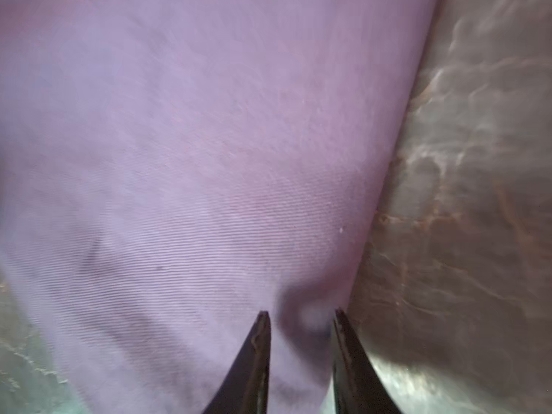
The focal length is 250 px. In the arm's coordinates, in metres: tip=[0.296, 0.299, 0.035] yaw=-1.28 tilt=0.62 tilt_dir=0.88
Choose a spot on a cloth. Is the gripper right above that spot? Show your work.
Cloth: pixel (174, 114)
Going straight down, the gripper lands at: (312, 311)
Error right in the image ≈ -0.056 m
Error up in the image ≈ 0.081 m
Image right, in the arm's axes = (cos(yaw), sin(yaw)) = (cos(-1.28), sin(-1.28)) = (0.287, -0.958)
Image up, in the arm's axes = (-sin(yaw), cos(yaw)) = (0.958, 0.287)
Move = error right × image right + error up × image up = -0.056 × (0.287, -0.958) + 0.081 × (0.958, 0.287) = (0.062, 0.077) m
Target = tip + move = (0.296, 0.299) + (0.062, 0.077) = (0.358, 0.376) m
Length of the move = √(0.062² + 0.077²) = 0.099 m
Lined up (within 0.02 m)? 0.099 ≥ 0.02, so no
